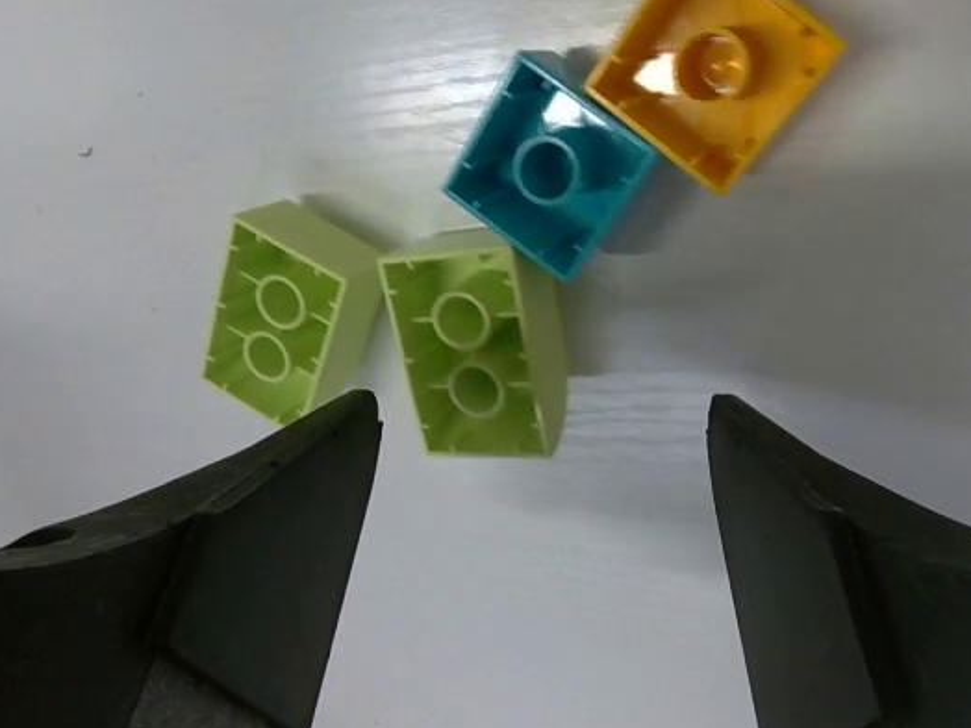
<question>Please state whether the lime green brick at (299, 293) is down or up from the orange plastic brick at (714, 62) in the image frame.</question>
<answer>down</answer>
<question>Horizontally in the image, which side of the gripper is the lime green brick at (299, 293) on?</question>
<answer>left</answer>
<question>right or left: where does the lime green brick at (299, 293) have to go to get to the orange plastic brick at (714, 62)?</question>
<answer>right</answer>
